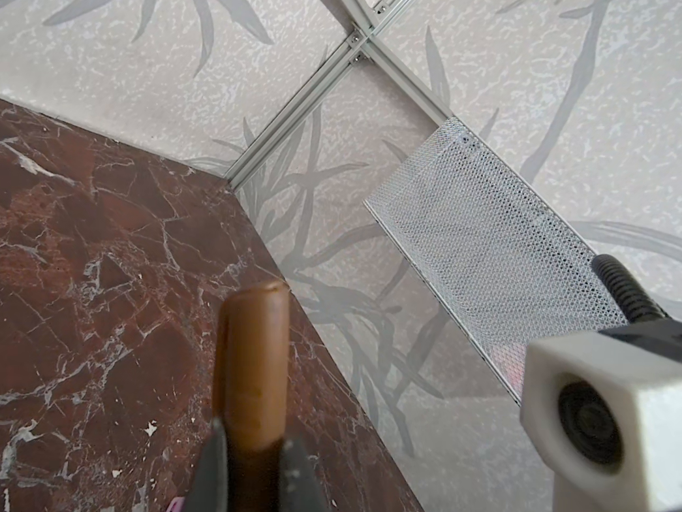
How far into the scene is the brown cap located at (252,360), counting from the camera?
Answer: 0.090 m.
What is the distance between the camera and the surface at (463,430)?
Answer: 0.743 m.
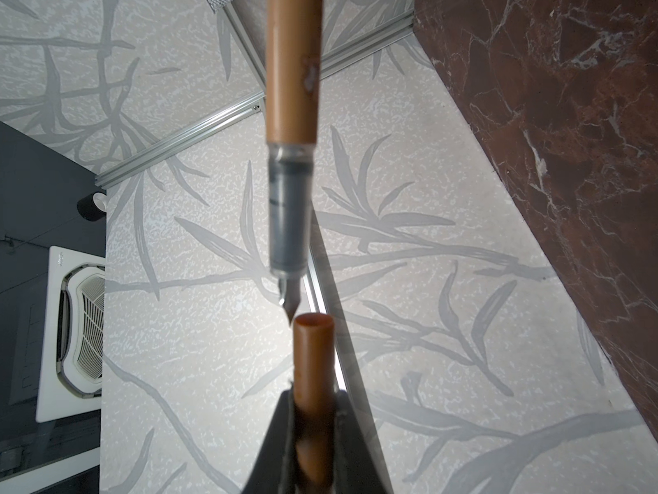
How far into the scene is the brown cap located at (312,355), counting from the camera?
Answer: 0.078 m.
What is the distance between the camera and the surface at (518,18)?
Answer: 0.340 m.
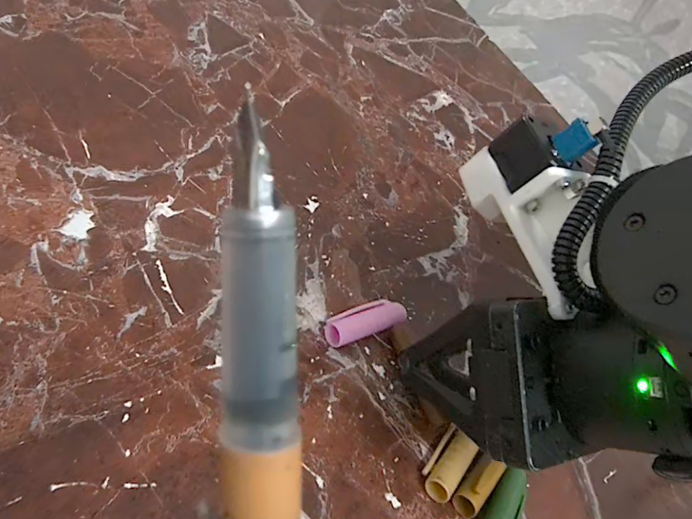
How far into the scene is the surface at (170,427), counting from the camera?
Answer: 0.290 m.
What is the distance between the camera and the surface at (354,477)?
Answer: 0.329 m.
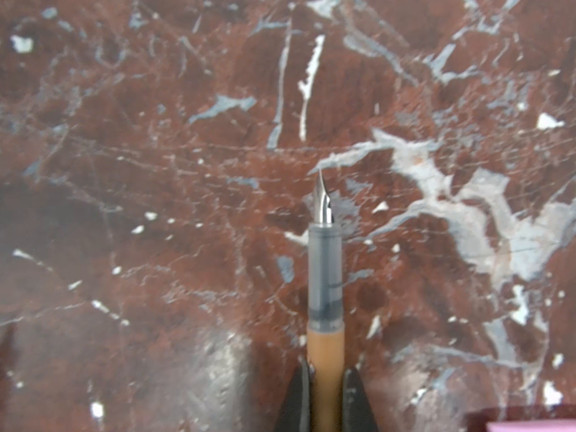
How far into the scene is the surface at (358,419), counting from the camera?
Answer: 0.068 m.
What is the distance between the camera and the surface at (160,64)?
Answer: 0.101 m.
